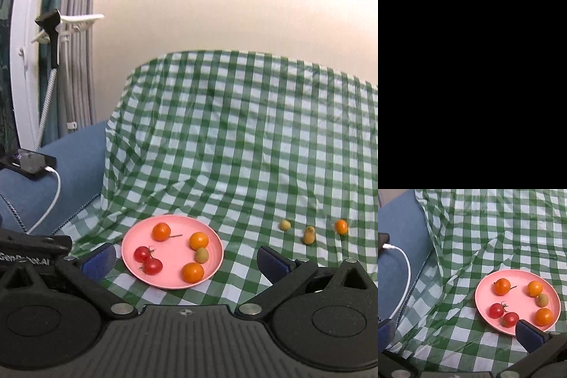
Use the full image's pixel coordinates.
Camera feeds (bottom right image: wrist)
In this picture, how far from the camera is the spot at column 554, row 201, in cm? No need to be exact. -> around 61 cm
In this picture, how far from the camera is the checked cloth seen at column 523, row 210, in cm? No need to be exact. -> around 63 cm
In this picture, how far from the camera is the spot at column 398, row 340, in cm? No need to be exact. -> around 31 cm
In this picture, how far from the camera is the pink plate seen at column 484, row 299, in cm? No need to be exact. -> around 42 cm
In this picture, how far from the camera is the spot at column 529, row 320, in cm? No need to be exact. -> around 39 cm
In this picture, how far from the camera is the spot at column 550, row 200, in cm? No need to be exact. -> around 61 cm
